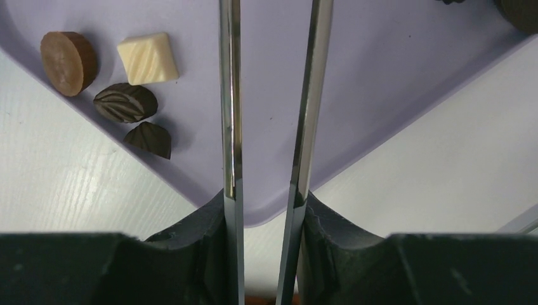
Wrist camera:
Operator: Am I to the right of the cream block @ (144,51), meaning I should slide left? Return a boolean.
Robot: True
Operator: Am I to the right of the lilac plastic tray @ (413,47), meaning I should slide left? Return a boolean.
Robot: False
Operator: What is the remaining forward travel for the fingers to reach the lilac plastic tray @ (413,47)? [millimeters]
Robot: Close to 59 millimeters.
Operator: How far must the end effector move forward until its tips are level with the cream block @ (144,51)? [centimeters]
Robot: Roughly 5.6 centimeters ahead of the tips.
